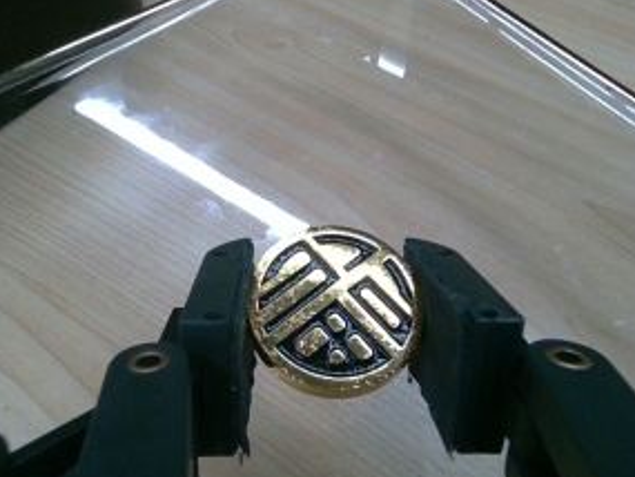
### Am I right that the spot at (255, 241) is closer to the camera than the spot at (165, 117), or not?
Yes

### Let me know the depth of the spot at (391, 404). Round it. Tell me briefly.
15cm from the camera.

### Tell me the distance from the viewpoint to the spot at (399, 128). Round it. Answer in a sentence.
That's 22cm.

### Which is further off, the spot at (346, 81) or the spot at (475, 346)? Answer in a sentence.
The spot at (346, 81) lies farther out.

### Can you tell how far the spot at (210, 21) is from the camera? Round it. Answer in a sentence.
It's 25cm away.

